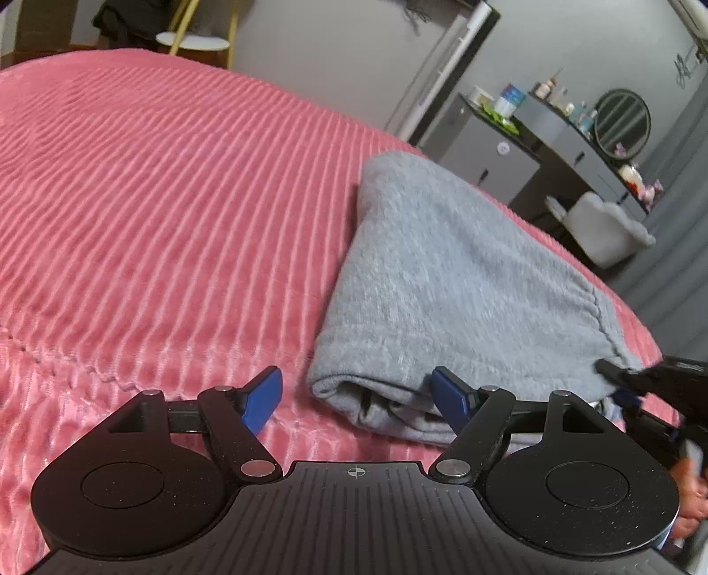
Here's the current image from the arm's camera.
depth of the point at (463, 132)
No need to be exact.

The point at (463, 132) sits 4 feet from the camera.

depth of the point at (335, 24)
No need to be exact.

The point at (335, 24) sits 4 feet from the camera.

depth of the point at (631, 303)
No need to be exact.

The point at (631, 303) sits 4 feet from the camera.

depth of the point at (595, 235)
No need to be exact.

The point at (595, 235) sits 4 feet from the camera.

